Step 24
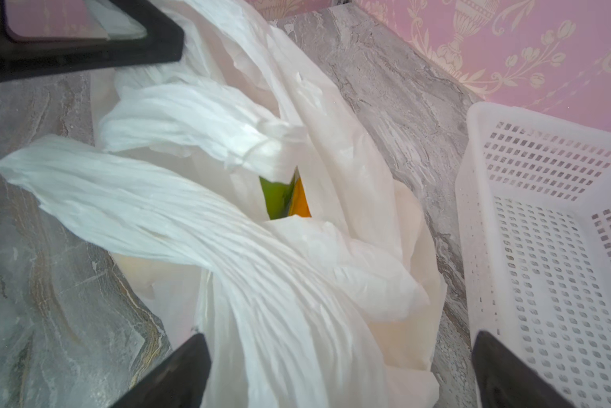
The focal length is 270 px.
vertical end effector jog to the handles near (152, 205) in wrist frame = 2.8 centimeters up
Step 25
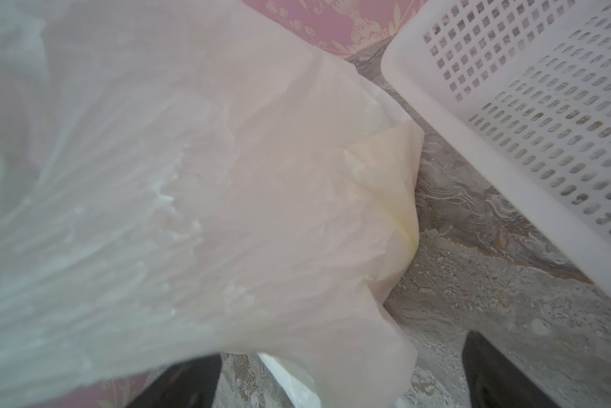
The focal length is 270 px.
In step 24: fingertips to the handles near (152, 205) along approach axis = 4.6 centimeters
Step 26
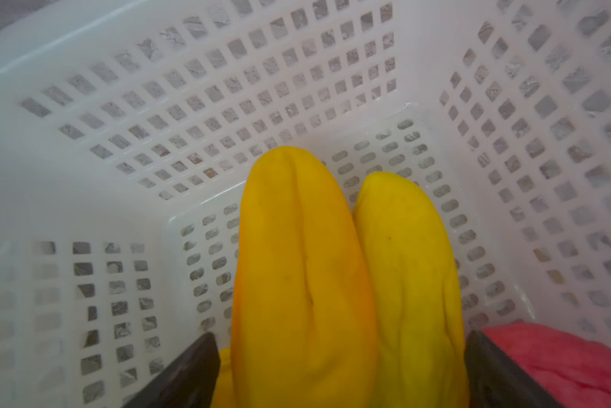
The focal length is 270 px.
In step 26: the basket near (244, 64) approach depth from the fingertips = 7.8 centimeters
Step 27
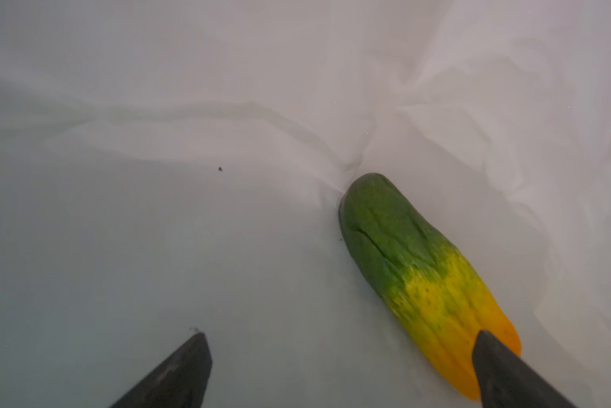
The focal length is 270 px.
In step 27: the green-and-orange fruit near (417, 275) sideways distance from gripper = 4.1 centimeters right
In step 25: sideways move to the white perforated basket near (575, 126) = 19.7 centimeters right
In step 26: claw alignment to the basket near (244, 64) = 4.3 centimeters left / 8.1 centimeters up
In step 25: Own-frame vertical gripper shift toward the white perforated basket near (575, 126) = up
